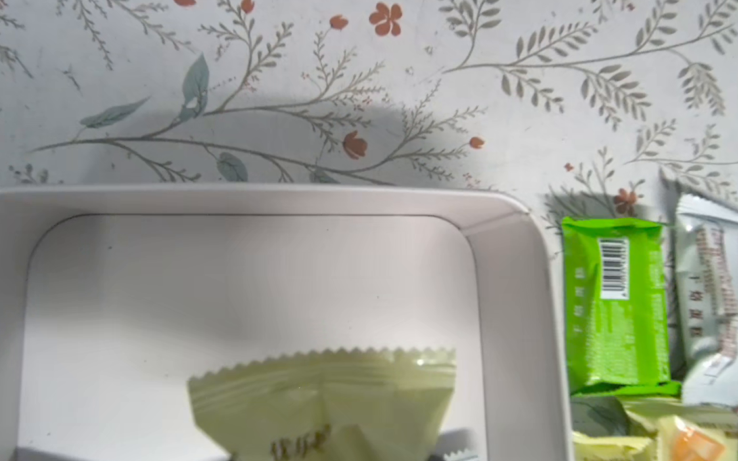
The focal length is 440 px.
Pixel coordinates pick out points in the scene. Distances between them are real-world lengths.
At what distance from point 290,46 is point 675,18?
0.20 meters

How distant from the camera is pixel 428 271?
19.7cm

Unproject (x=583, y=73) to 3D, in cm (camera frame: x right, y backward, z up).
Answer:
(10.5, -23.2, 7.3)

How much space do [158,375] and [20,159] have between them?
0.322 ft

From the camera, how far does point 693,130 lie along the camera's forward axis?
0.24 metres

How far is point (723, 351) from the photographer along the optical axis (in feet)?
0.67

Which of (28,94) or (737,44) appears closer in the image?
(28,94)

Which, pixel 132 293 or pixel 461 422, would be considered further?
pixel 461 422

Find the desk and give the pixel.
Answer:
(177,39)

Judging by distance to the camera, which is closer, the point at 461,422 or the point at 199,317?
the point at 199,317

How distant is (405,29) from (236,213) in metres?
0.11

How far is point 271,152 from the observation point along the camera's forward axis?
0.19 metres

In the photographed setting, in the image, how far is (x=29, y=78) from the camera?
168 mm

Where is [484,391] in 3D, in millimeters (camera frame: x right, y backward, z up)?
(49, -198, -66)

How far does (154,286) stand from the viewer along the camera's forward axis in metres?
0.17

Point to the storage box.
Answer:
(232, 199)

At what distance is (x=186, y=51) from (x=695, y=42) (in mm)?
259

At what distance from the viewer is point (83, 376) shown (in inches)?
6.30

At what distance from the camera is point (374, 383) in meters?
0.10
